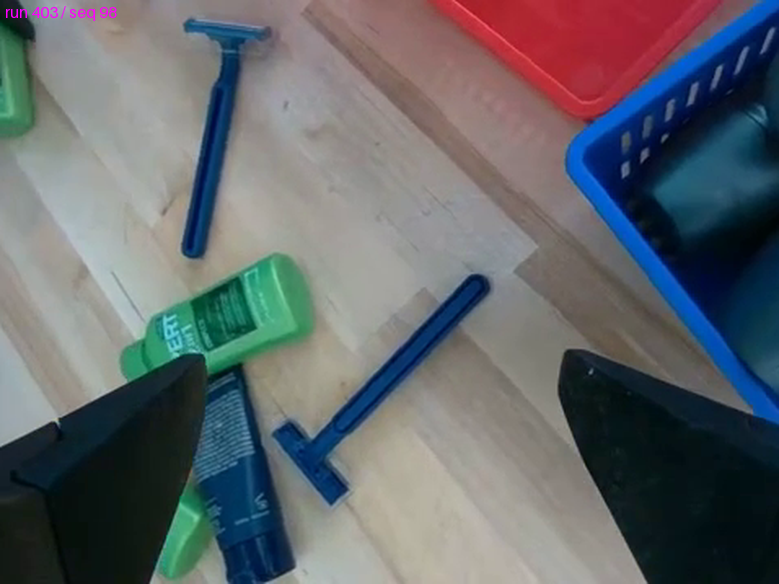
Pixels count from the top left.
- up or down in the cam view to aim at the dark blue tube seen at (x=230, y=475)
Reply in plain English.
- Go down to aim at the dark blue tube seen at (x=230, y=475).
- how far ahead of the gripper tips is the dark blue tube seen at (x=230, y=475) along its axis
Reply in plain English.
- 9.4 cm ahead.
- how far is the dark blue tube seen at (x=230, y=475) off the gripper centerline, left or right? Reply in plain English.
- I'd say 6.1 cm to the left.
